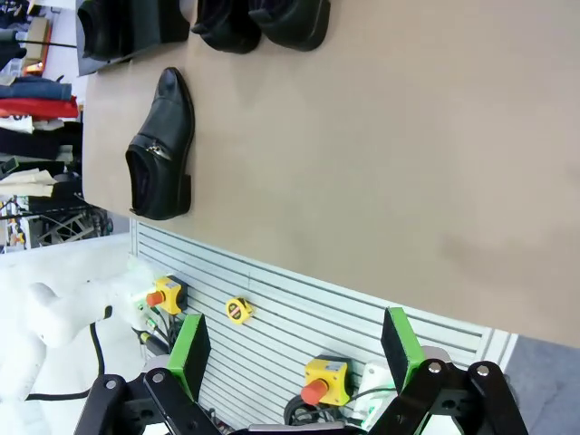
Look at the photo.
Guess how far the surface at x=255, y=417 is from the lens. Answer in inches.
~30.6 in

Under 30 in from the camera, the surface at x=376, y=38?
yes

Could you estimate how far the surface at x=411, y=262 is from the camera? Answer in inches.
~14.3 in

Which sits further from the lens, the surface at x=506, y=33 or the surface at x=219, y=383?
the surface at x=219, y=383

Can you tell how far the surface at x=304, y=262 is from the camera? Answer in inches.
~17.7 in

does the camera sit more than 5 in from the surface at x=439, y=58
yes

